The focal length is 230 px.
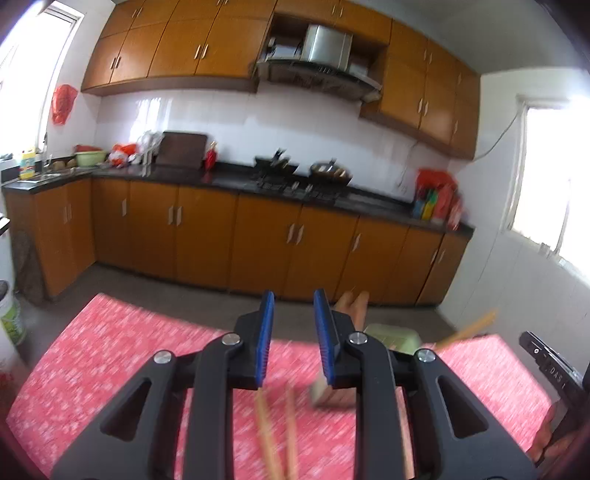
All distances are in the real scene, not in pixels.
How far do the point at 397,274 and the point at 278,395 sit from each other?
156.4cm

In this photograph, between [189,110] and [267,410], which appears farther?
[189,110]

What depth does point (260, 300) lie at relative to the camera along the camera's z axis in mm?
1580

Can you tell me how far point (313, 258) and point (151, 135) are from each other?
1.659 metres

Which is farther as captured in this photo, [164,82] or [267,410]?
[164,82]

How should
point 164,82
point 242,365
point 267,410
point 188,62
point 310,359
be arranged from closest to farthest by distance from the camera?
point 242,365
point 267,410
point 310,359
point 188,62
point 164,82

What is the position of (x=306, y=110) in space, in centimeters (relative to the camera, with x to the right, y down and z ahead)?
(10.3, -108.9, 167.3)

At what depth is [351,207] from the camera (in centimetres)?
143.7

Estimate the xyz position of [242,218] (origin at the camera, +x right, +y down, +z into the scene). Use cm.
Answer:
(-31.6, -13.9, 134.8)

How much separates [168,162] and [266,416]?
6.266 feet

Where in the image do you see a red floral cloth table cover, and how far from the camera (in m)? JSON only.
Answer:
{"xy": [121, 332], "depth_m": 0.319}

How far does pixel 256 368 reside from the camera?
0.069 metres

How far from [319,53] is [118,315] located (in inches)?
72.42

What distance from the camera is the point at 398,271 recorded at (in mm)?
1626

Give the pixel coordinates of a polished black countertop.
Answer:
[235,181]

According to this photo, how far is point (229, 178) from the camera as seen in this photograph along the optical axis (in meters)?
1.486

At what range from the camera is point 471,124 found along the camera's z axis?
1441 millimetres

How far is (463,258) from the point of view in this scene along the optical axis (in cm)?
167.1

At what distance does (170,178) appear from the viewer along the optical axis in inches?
48.46
